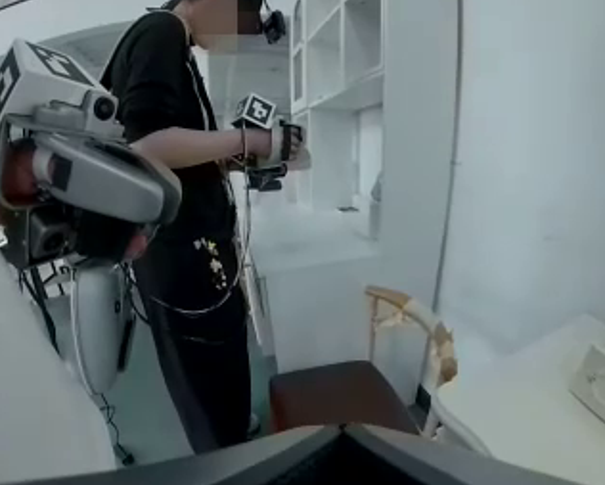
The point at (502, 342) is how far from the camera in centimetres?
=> approx. 67.5 cm
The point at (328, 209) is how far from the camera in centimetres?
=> approx. 149.2 cm
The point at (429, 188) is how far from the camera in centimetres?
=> approx. 82.9 cm
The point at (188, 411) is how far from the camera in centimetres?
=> approx. 70.5 cm
